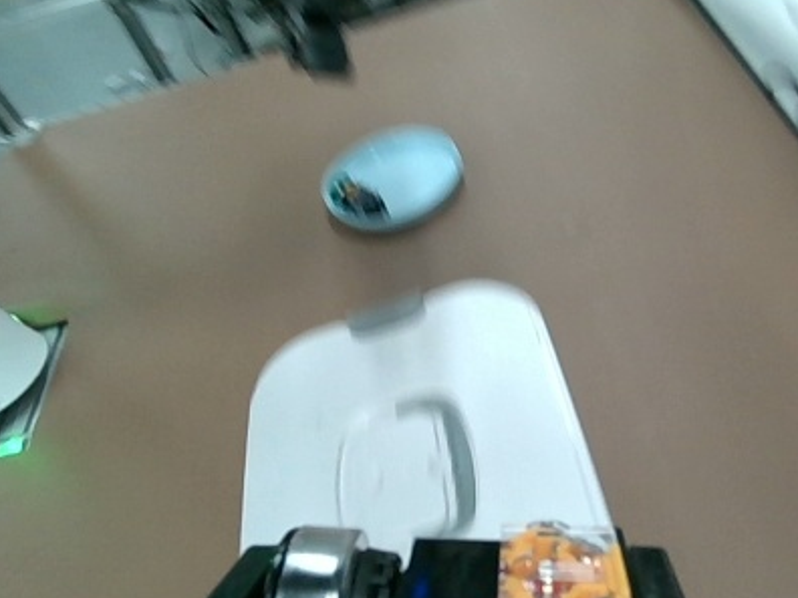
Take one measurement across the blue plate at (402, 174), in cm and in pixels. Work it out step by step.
Actual span ≈ 17.9 cm
Edge pixels: (331, 211), (455, 149)
Span in the image = √((455 − 331)² + (211 − 149)²) = 139 px
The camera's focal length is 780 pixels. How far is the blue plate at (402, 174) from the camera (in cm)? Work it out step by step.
Distance from the camera = focal length × actual span ÷ span in the image = 780 × 17.9 ÷ 139 = 100.4 cm
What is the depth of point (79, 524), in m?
0.752
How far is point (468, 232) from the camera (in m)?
0.933
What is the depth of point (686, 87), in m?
1.050
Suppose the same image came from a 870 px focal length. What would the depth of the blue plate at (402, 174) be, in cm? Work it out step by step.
Distance from the camera = focal length × actual span ÷ span in the image = 870 × 17.9 ÷ 139 = 112.0 cm
